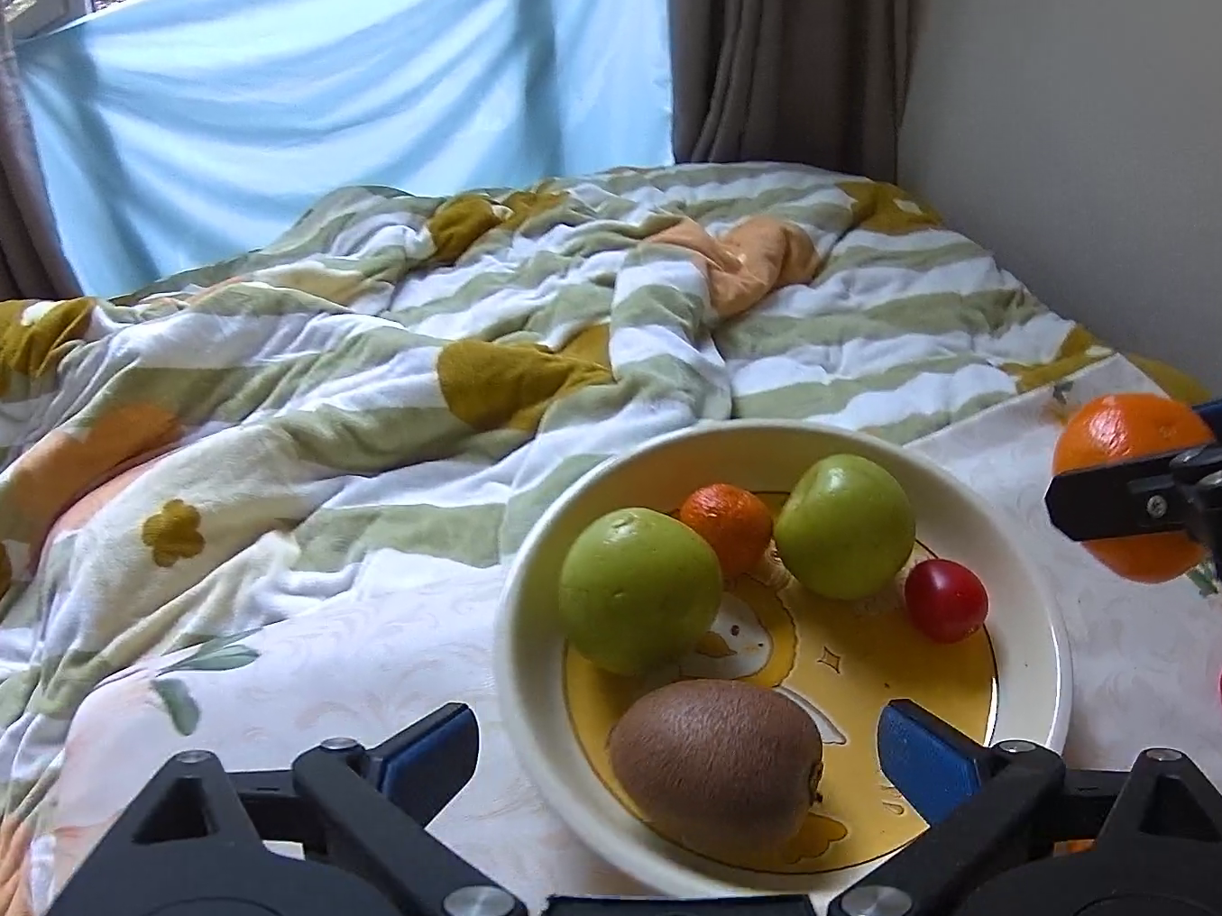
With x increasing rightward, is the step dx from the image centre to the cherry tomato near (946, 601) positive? Yes
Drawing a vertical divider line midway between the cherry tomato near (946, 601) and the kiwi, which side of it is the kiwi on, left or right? Left
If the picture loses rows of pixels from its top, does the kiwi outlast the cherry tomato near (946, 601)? Yes
